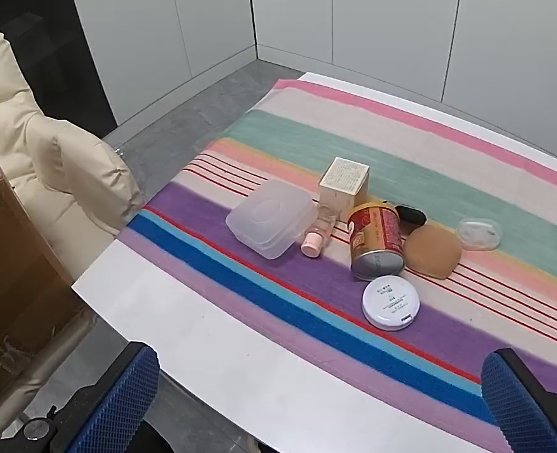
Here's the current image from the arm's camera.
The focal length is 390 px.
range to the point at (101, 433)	7.3 centimetres
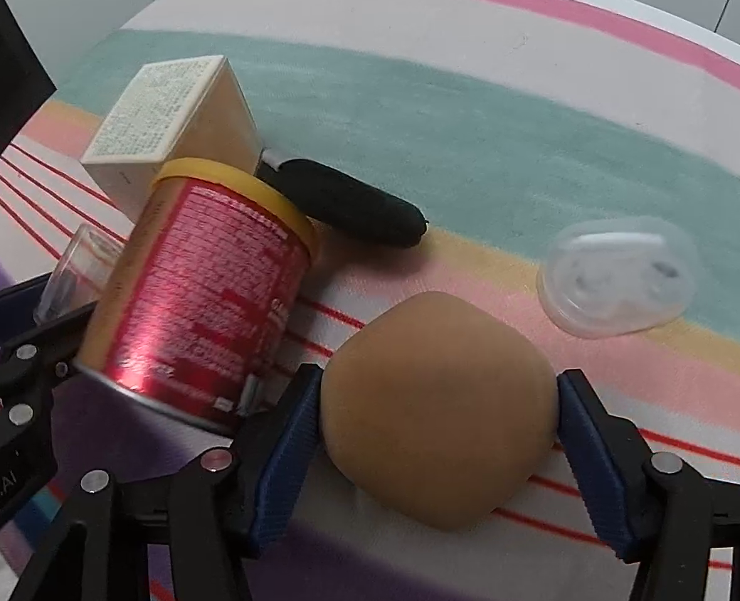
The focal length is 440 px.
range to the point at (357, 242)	15.3 centimetres
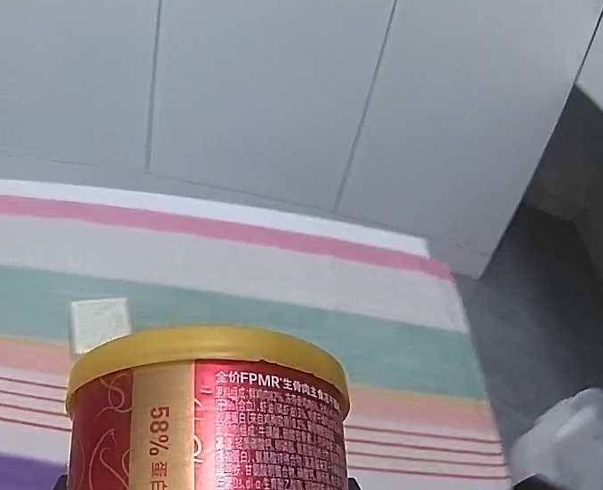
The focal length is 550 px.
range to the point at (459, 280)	143.2 centimetres
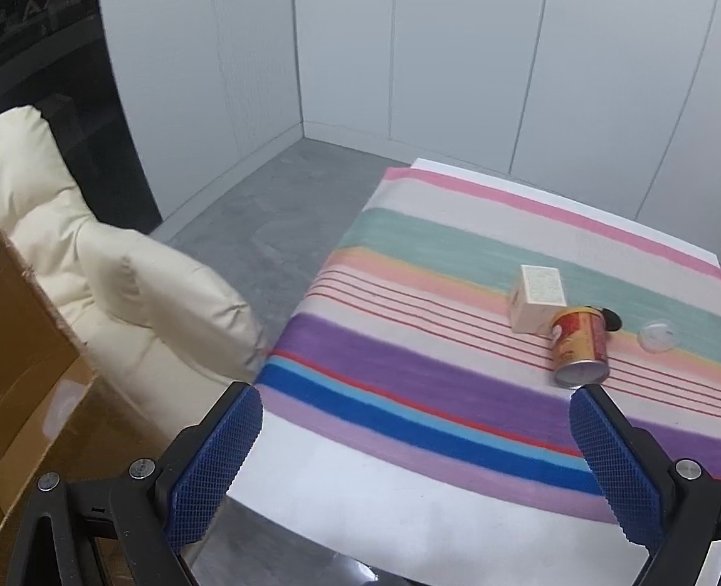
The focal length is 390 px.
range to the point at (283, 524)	27.0 centimetres
